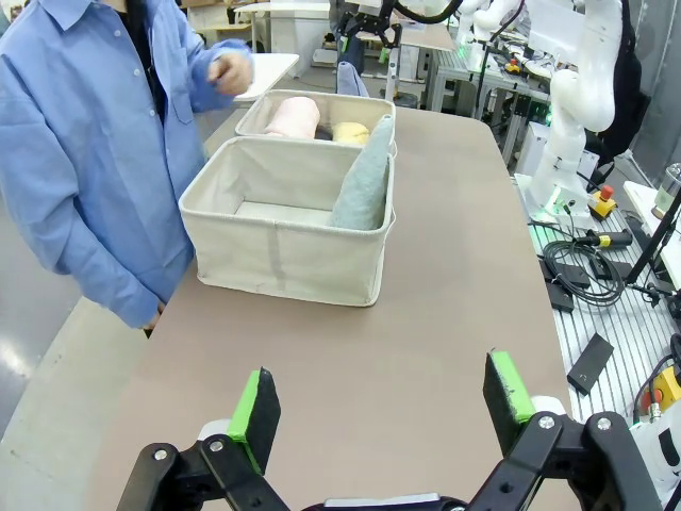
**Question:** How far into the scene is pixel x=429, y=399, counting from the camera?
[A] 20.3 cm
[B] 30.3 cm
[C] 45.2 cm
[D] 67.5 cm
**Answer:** C

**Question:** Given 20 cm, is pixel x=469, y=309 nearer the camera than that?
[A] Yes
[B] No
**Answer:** B

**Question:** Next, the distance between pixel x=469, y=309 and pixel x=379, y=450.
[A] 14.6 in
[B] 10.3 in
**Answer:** B

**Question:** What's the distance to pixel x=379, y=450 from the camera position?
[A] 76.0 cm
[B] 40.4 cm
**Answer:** B

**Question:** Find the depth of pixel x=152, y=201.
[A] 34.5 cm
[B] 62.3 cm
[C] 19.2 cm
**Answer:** B

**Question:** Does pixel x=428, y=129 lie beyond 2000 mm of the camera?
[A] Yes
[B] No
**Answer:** B

